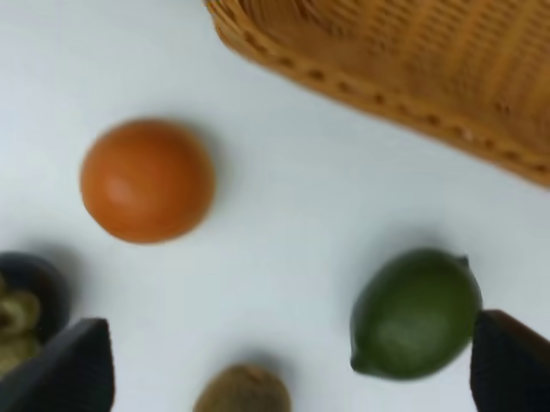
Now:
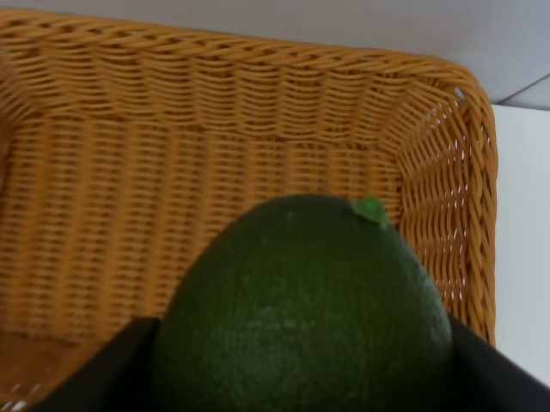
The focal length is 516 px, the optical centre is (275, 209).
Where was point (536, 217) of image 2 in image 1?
out of view
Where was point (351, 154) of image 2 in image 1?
out of view
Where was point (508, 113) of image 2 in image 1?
out of view
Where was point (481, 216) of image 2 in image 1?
out of view
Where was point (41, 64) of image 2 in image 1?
out of view
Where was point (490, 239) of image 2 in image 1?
out of view
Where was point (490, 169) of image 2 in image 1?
out of view
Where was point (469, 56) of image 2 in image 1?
out of view
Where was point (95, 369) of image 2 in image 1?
on the gripper
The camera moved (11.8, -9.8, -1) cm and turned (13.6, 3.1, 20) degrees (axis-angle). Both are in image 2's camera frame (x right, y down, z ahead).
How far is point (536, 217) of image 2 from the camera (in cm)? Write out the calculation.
In image 1: out of view, so can't triangulate
Depth ≈ 36.1 cm
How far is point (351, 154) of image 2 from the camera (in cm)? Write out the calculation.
In image 1: out of view, so can't triangulate
Depth ≈ 35.9 cm
